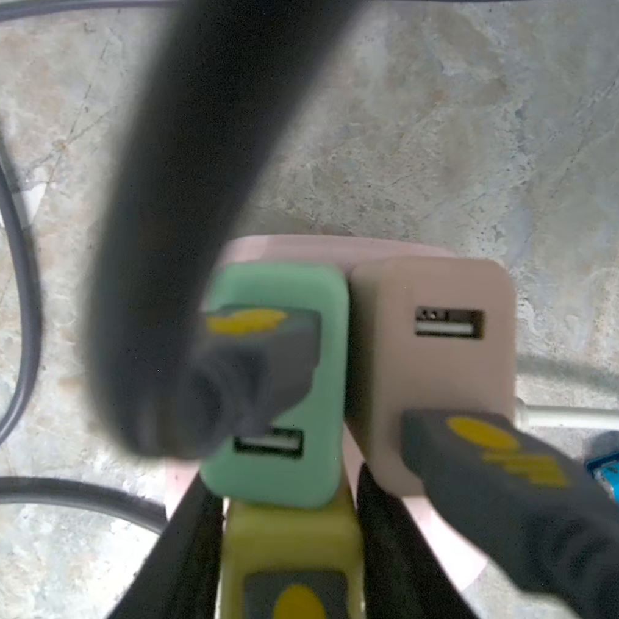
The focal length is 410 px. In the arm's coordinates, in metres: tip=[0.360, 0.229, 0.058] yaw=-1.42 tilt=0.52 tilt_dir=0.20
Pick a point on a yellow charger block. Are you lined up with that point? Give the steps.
Yellow charger block: at (291, 546)
Where the gripper would land: (287, 486)
Error right in the image ≈ 0.000 m
Error up in the image ≈ 0.002 m
Image right, in the arm's axes = (cos(yaw), sin(yaw)) = (cos(-1.42), sin(-1.42)) = (0.150, -0.989)
Image up, in the arm's axes = (-sin(yaw), cos(yaw)) = (0.989, 0.150)
Move = error right * image right + error up * image up = 0.000 * (0.150, -0.989) + 0.002 * (0.989, 0.150) = (0.002, 0.000) m
New position = tip + move = (0.360, 0.229) + (0.002, 0.000) = (0.362, 0.229) m
Distance to move = sqrt(0.002^2 + 0.000^2) = 0.002 m
Lined up (within 0.02 m)? 0.002 < 0.02, so yes
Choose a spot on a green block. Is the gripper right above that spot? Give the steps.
Green block: at (279, 479)
Where the gripper would land: (287, 486)
Error right in the image ≈ -0.001 m
Error up in the image ≈ 0.011 m
Image right, in the arm's axes = (cos(yaw), sin(yaw)) = (cos(-1.42), sin(-1.42)) = (0.150, -0.989)
Image up, in the arm's axes = (-sin(yaw), cos(yaw)) = (0.989, 0.150)
Move = error right * image right + error up * image up = -0.001 * (0.150, -0.989) + 0.011 * (0.989, 0.150) = (0.011, 0.003) m
New position = tip + move = (0.360, 0.229) + (0.011, 0.003) = (0.371, 0.232) m
Distance to move = sqrt(0.011^2 + 0.003^2) = 0.011 m
Lined up (within 0.02 m)? 0.011 < 0.02, so yes
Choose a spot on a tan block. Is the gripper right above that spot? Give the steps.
Tan block: at (434, 372)
Where the gripper would land: (287, 486)
Error right in the image ≈ 0.027 m
Error up in the image ≈ 0.029 m
Image right, in the arm's axes = (cos(yaw), sin(yaw)) = (cos(-1.42), sin(-1.42)) = (0.150, -0.989)
Image up, in the arm's axes = (-sin(yaw), cos(yaw)) = (0.989, 0.150)
Move = error right * image right + error up * image up = 0.027 * (0.150, -0.989) + 0.029 * (0.989, 0.150) = (0.033, -0.022) m
New position = tip + move = (0.360, 0.229) + (0.033, -0.022) = (0.393, 0.207) m
Distance to move = sqrt(0.033^2 + (-0.022)^2) = 0.040 m
Lined up (within 0.02 m)? 0.040 >= 0.02, so no
